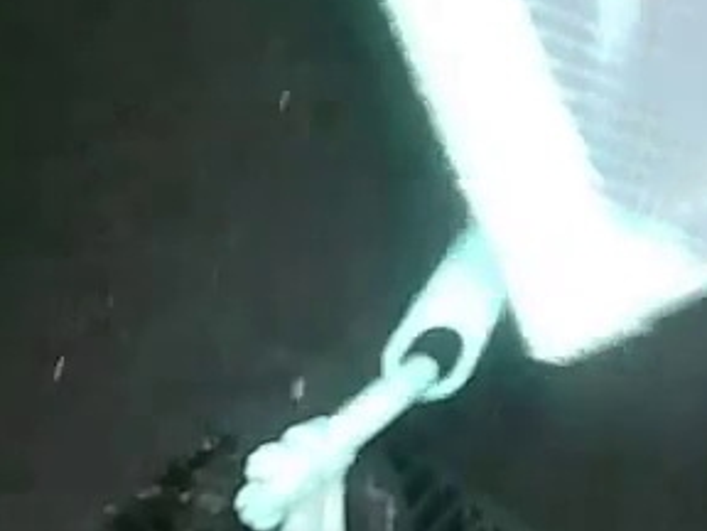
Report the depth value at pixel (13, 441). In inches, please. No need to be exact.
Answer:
6 inches.
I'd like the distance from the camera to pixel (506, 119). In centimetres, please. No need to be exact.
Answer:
13 centimetres.
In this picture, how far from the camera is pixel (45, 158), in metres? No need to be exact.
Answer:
0.13 metres.
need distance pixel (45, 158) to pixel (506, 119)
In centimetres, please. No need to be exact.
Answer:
5 centimetres.
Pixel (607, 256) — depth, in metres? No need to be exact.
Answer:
0.13 metres.
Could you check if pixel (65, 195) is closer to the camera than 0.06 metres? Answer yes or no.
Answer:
No.
